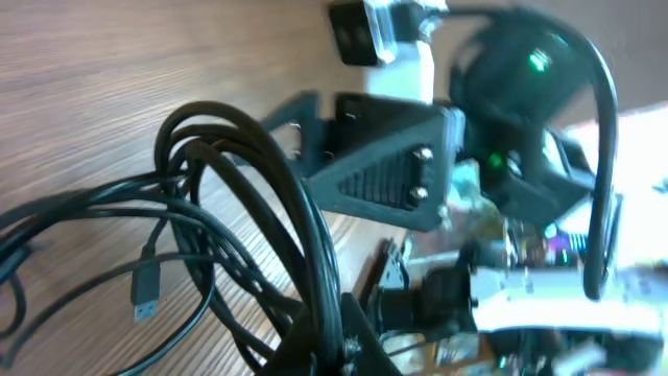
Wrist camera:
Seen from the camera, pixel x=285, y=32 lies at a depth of 20.0 inches.
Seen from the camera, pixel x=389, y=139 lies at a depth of 6.3 inches.
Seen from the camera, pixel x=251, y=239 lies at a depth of 14.2 inches.
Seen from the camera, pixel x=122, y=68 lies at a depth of 11.2 inches.
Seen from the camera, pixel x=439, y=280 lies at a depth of 17.8 inches.
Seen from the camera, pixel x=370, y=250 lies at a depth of 22.8 inches.
